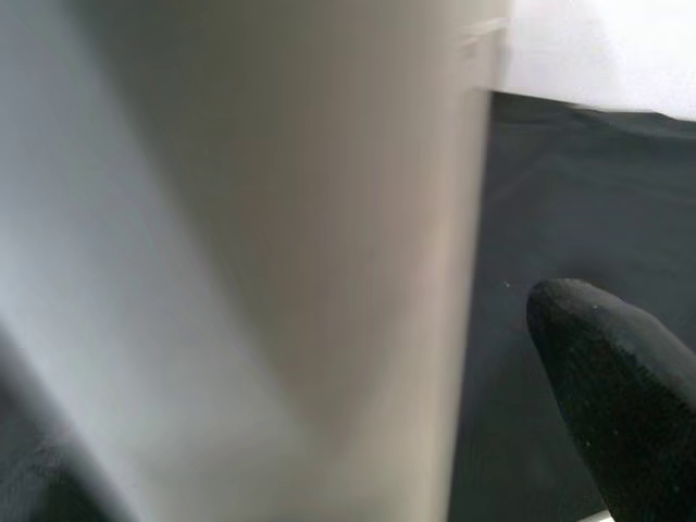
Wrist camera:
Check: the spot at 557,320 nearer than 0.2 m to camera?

Yes.

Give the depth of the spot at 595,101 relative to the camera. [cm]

53.1 cm.

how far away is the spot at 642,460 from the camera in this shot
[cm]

6.4 cm.

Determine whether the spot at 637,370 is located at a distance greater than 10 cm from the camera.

No.

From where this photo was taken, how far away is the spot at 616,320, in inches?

2.9 in.

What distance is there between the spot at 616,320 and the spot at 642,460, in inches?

0.8 in.

